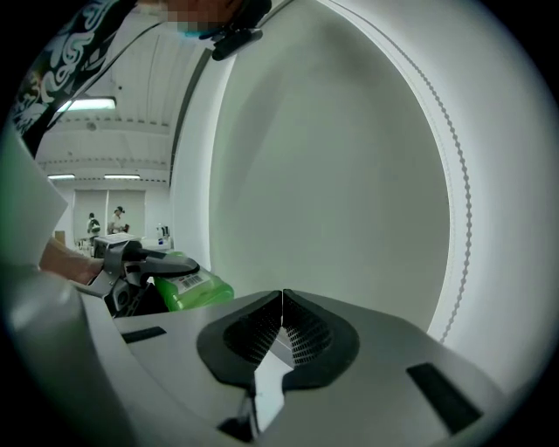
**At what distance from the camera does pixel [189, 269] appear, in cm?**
approx. 16.6 cm

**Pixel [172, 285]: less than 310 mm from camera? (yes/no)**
yes

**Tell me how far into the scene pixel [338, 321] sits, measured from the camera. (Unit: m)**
approx. 0.058 m

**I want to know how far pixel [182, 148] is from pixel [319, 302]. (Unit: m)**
approx. 0.784 m

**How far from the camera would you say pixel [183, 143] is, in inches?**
approx. 19.9 in

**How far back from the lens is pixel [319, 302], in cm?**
approx. 8.0 cm

